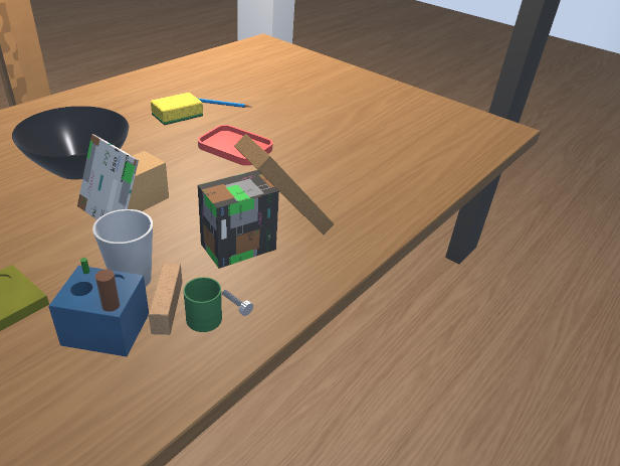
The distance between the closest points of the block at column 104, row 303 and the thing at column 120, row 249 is 23 millimeters.
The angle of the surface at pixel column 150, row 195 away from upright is 0 deg.
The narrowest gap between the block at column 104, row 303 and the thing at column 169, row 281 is 9 millimeters.
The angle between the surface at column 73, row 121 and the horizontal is 59 deg.
